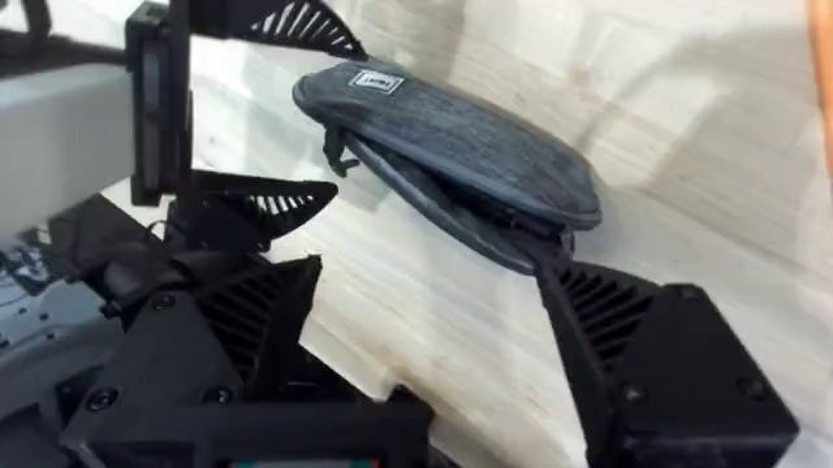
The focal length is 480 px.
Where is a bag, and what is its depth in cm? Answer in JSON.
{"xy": [454, 130], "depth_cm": 30.4}
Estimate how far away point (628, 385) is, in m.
0.111
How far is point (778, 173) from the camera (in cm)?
29.3
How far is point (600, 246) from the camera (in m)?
0.353
